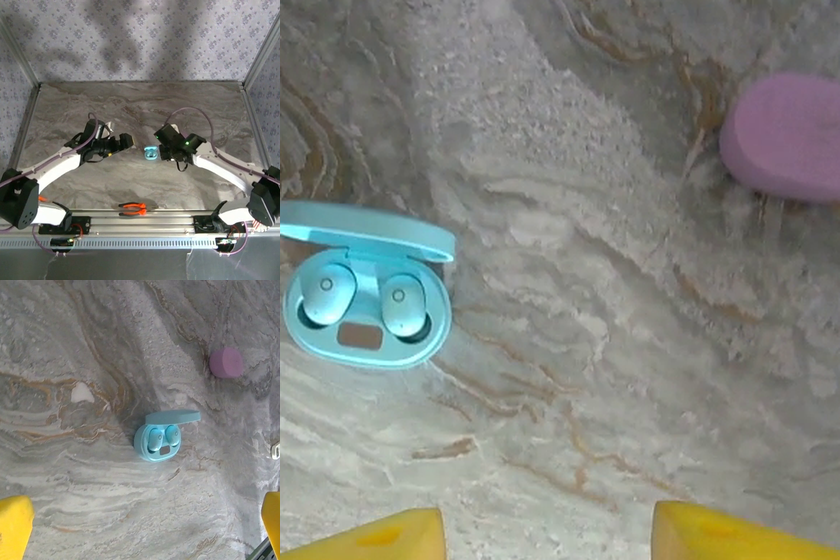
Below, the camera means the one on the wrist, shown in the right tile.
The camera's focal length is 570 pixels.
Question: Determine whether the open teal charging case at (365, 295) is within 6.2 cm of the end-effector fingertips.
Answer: No

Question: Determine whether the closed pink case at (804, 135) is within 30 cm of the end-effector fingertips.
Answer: Yes

